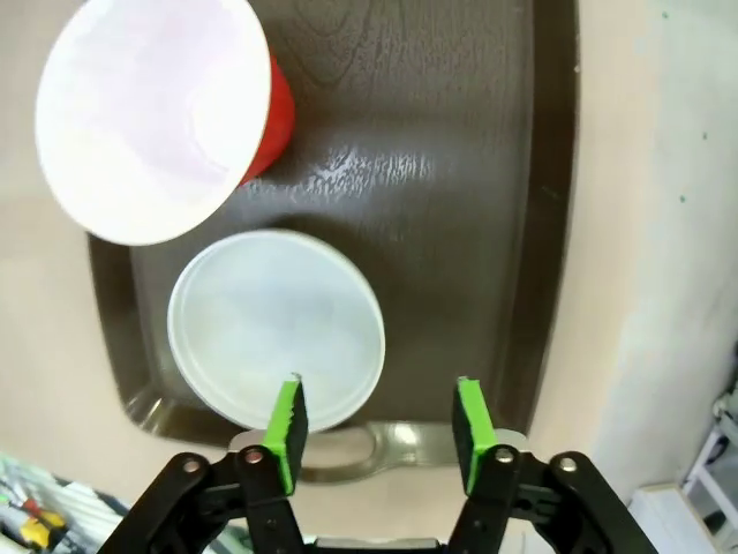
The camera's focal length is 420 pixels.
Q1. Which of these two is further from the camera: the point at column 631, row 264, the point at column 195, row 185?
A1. The point at column 631, row 264.

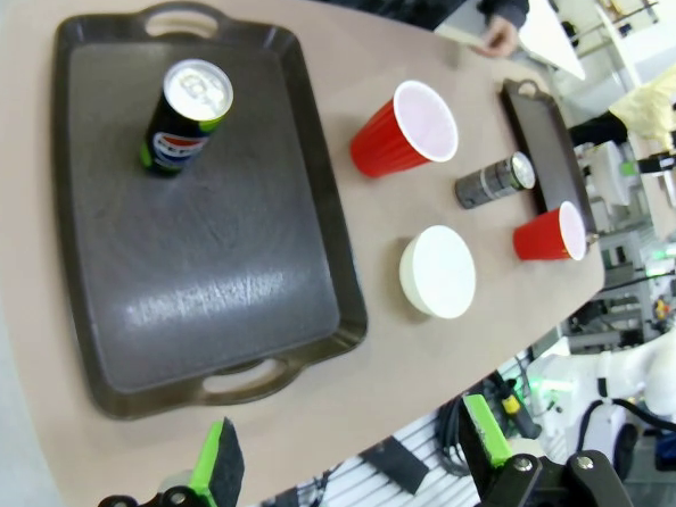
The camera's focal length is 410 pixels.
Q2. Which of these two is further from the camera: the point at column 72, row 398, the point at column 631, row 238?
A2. The point at column 631, row 238.

